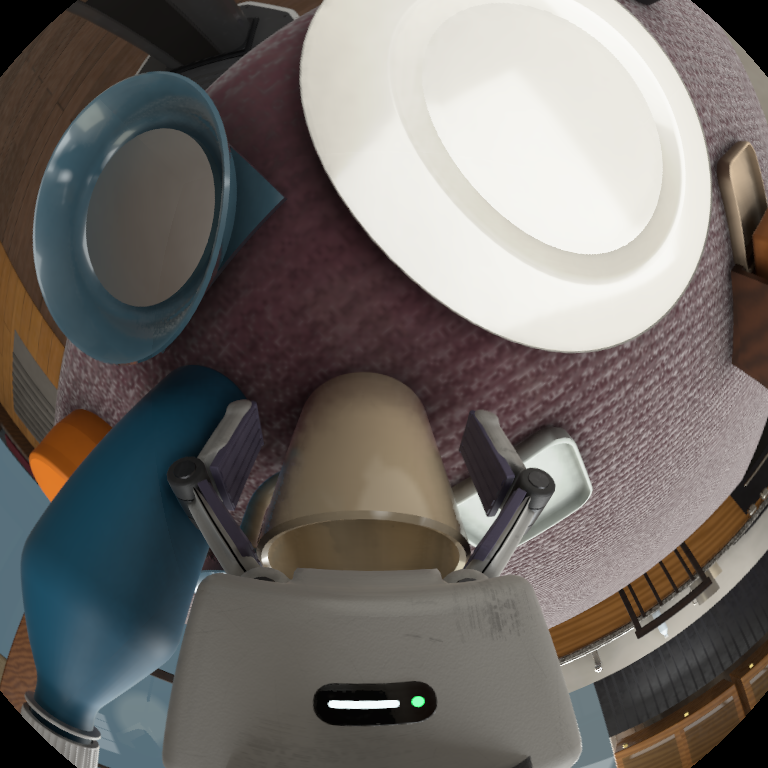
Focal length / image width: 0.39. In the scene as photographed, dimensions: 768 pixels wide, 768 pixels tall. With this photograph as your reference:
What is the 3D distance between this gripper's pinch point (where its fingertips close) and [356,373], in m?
0.028

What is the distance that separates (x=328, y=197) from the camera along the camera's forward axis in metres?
0.110

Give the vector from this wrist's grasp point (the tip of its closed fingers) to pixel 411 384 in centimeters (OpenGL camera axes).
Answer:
(2.4, 2.0, -2.2)

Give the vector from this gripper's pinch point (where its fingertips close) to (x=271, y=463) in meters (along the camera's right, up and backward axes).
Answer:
(-0.064, -0.032, -0.045)

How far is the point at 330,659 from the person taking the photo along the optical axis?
3.3 cm

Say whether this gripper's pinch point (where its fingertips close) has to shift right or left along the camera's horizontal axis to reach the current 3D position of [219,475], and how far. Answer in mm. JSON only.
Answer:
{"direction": "left", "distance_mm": 47}

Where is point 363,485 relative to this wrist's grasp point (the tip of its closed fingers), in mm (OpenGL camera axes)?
(4, -9, 54)

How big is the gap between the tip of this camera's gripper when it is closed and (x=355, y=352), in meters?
0.038

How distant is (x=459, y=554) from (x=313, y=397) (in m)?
0.097

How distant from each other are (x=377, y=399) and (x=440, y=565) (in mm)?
76

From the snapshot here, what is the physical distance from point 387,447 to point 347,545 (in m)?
0.071

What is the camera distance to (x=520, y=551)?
0.264m

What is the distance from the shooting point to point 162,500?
3.00 inches

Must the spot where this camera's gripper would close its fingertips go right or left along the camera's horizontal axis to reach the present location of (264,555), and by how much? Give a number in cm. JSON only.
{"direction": "left", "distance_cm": 3.1}

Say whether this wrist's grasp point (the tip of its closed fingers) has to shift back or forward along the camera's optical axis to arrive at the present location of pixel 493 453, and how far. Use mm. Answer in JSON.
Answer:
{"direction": "back", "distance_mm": 28}

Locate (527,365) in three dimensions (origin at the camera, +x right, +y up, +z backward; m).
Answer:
(0.082, 0.011, -0.155)

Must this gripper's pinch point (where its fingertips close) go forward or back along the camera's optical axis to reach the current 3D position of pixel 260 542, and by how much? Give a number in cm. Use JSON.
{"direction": "back", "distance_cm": 5.6}

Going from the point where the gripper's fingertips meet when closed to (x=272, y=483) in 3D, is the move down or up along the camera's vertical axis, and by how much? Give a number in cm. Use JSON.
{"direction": "down", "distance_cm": 3.6}

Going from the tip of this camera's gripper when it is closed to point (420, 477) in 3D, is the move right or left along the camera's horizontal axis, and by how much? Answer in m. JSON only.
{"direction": "right", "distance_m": 0.021}

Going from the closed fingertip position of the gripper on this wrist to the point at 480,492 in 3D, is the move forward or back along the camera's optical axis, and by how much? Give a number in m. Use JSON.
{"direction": "back", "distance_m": 0.022}
